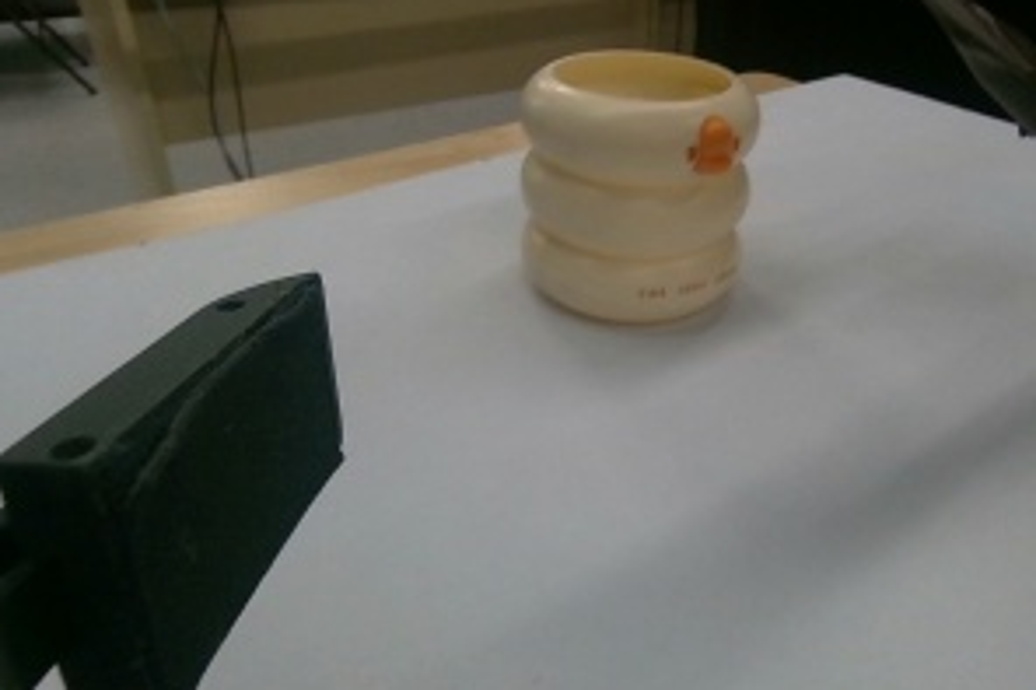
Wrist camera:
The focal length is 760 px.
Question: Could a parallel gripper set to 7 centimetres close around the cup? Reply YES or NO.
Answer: NO

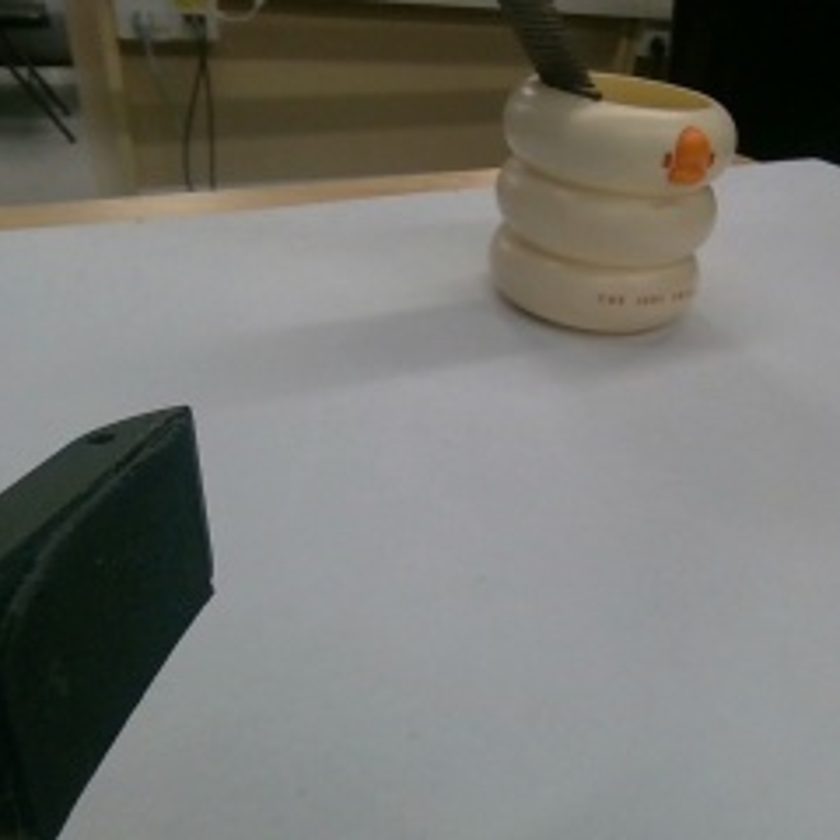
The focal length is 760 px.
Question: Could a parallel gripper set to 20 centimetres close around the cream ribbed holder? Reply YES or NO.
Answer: YES

